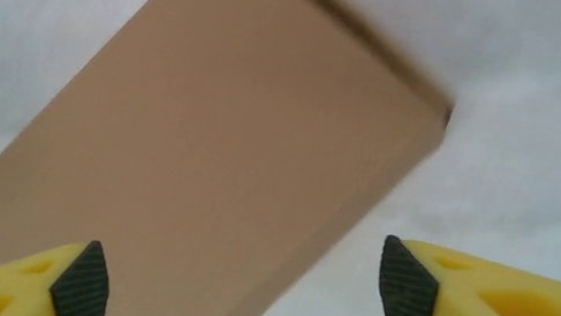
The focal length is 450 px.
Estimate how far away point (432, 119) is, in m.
0.202
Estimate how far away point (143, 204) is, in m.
0.232
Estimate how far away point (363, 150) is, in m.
0.206
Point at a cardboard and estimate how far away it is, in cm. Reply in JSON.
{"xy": [247, 117], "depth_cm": 22.5}
